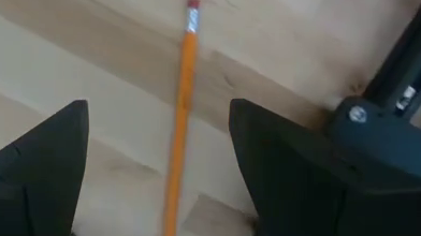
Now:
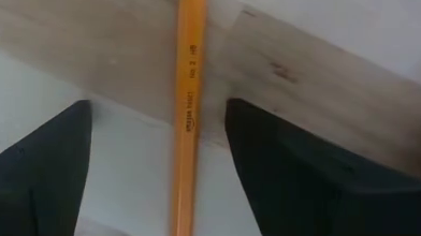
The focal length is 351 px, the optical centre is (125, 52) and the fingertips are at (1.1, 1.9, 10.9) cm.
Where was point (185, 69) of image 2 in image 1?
[184, 77]
